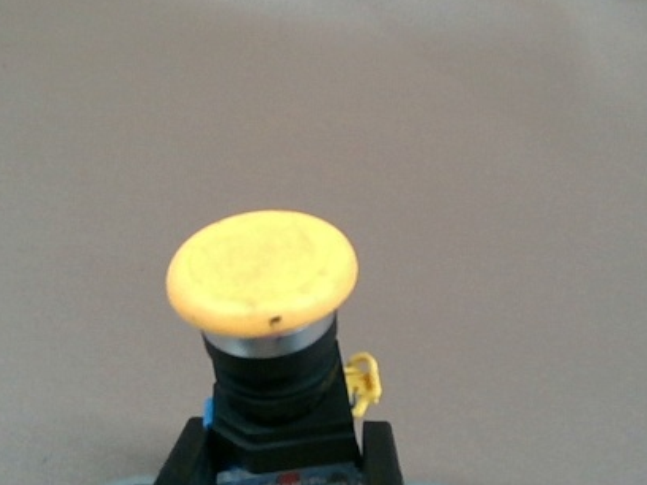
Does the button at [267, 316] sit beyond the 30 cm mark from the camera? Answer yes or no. No
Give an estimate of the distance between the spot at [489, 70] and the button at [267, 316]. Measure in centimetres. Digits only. 29.4
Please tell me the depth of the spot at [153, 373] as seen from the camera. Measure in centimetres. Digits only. 23.1
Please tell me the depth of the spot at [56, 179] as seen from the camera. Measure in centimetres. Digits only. 29.8
